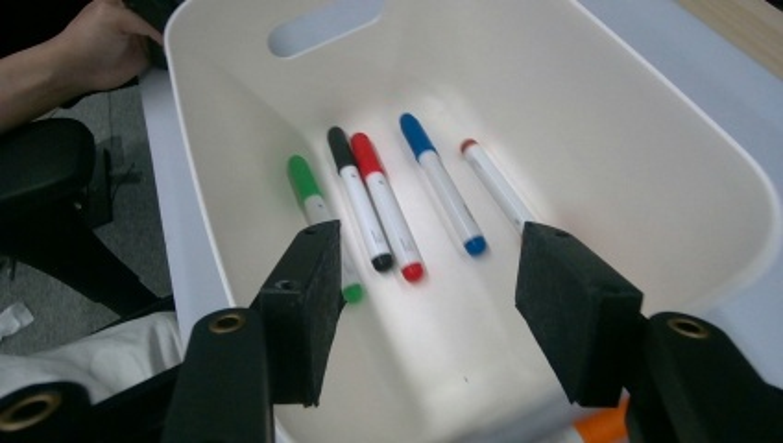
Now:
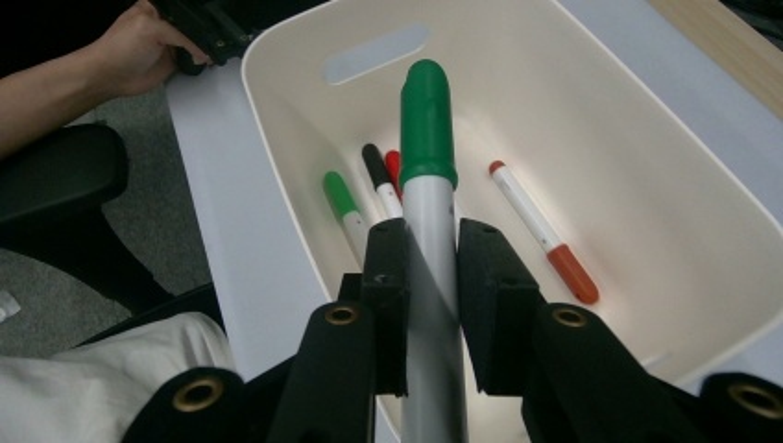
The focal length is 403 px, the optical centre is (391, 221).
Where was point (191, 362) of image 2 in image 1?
[155, 360]
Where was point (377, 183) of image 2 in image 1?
[340, 166]
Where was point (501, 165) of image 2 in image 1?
[473, 143]
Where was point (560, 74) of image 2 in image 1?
[518, 29]
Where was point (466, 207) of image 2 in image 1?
[435, 189]
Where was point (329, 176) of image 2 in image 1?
[293, 160]
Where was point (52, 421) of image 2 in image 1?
hidden
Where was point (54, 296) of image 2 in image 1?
[65, 306]
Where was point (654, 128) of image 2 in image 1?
[613, 70]
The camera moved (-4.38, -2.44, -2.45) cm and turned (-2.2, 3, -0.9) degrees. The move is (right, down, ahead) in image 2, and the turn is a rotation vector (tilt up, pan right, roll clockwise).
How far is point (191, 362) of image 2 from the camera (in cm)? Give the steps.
Same point in image 1: (155, 360)
Lens distortion: small
With the camera's turn undone = (155, 360) rotated by (2.2, -3, 0.9) degrees = (127, 343)
Disparity in x = 127 - 191 = -64 px
Pixels from centre = 127 - 391 = -264 px
Depth = (focal length × move right - pixels from centre × move ahead) / disparity = (403 × (-4.38) - (-264) × (-2.45)) / (-64) = (-1765.14 - 646.8) / (-64) = -2411.94 / (-64) = 37.7 cm
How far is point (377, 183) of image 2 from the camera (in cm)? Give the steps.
Same point in image 1: (340, 166)
Lens distortion: small
With the camera's turn undone = (340, 166) rotated by (2.2, -3, 0.9) degrees = (319, 149)
Disparity in x = 319 - 377 = -58 px
Pixels from centre = 319 - 391 = -72 px
Depth = (focal length × move right - pixels from centre × move ahead) / disparity = (403 × (-4.38) - (-72) × (-2.45)) / (-58) = (-1765.14 - 176.4) / (-58) = -1941.54 / (-58) = 33.5 cm
